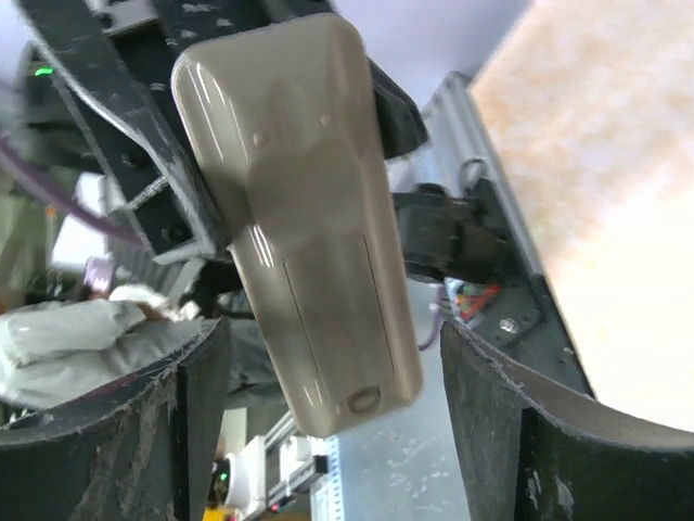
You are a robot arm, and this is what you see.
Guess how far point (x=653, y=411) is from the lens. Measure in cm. It's about 33.7 cm away.
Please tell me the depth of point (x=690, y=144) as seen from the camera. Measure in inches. 13.8 in.
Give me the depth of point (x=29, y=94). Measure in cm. 23.2 cm or so.
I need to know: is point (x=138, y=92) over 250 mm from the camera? no
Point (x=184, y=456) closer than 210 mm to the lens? yes
